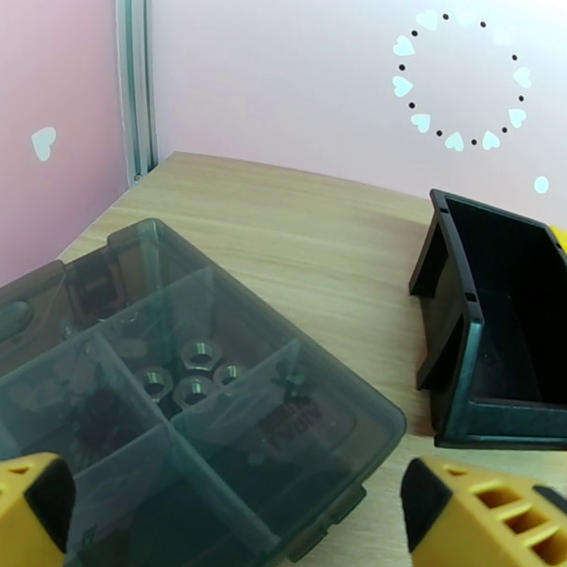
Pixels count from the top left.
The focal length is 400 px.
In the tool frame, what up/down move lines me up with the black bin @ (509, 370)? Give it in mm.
down: 72
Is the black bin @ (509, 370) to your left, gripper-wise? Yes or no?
no
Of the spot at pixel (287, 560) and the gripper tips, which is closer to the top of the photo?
the gripper tips
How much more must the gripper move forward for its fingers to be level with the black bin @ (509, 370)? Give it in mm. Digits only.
117
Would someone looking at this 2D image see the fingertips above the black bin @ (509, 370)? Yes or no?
no
